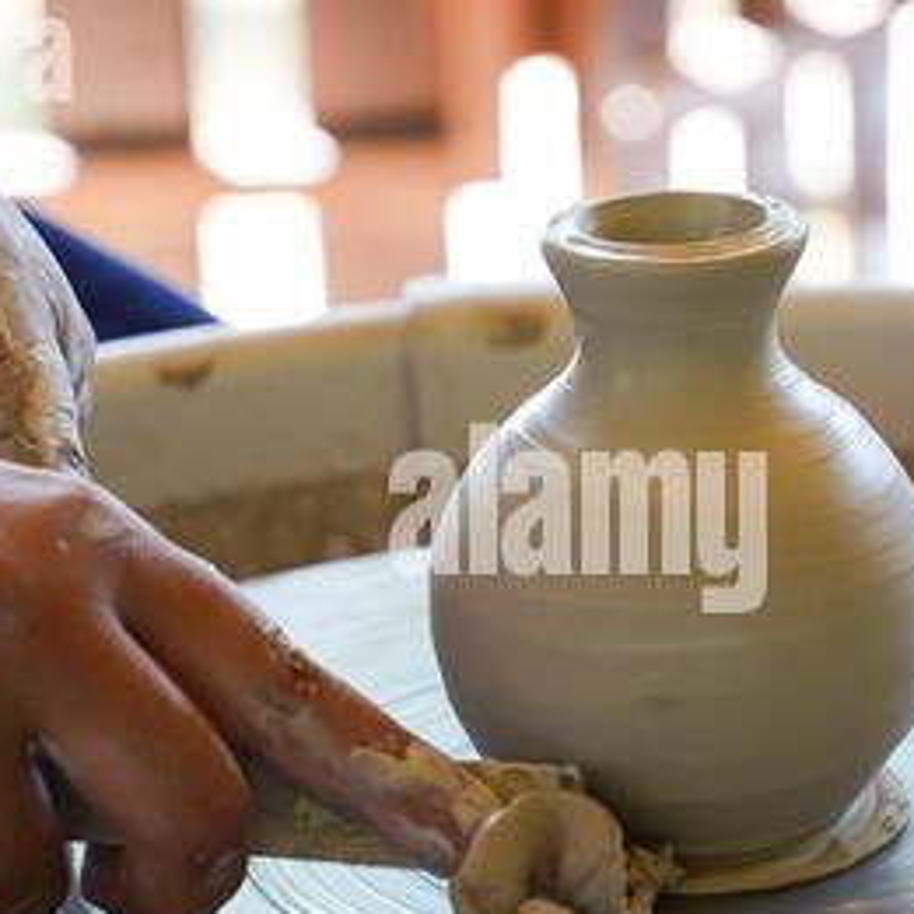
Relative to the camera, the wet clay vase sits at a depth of 31 in.
